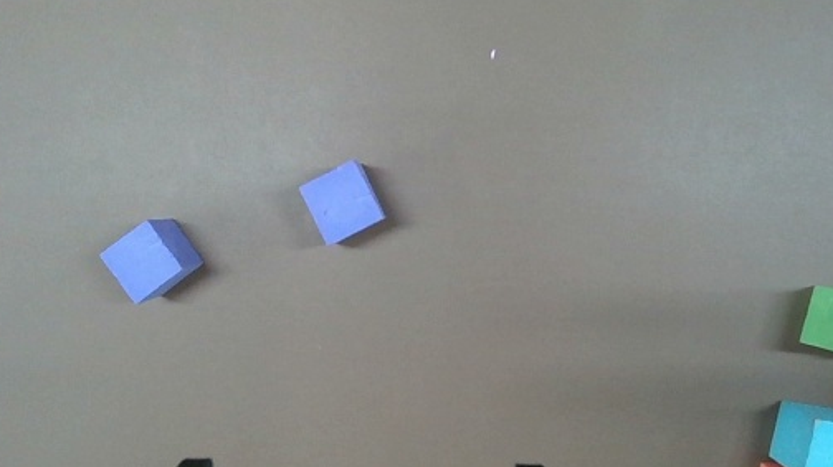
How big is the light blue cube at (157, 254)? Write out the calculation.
Real span ≈ 7.7 cm
Opposite edges: (119, 283), (184, 235)
Span in pixels = √((184 − 119)² + (283 − 235)²) = 81 px
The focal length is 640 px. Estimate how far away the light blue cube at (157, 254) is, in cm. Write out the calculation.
Depth = focal length × real span / span in pixels = 640 × 7.7 / 81 = 60.8 cm
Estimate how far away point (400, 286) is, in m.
0.66
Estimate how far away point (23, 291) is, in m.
0.68
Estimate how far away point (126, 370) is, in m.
0.68
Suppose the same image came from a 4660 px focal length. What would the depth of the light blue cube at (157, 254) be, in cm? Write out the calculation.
Depth = focal length × real span / span in pixels = 4660 × 7.7 / 81 = 443.0 cm
